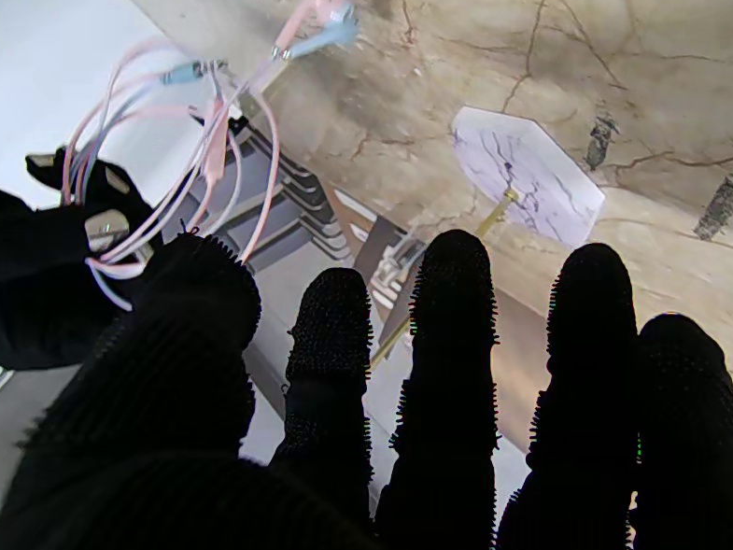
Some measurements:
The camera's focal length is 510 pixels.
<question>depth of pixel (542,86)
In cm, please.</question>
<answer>20.2 centimetres</answer>
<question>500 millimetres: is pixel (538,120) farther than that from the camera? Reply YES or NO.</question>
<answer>NO</answer>
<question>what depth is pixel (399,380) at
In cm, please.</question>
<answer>64.3 centimetres</answer>
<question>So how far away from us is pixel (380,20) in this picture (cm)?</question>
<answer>26.0 centimetres</answer>
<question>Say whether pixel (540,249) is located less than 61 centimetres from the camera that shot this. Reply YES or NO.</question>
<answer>YES</answer>
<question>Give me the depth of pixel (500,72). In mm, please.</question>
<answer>217 millimetres</answer>
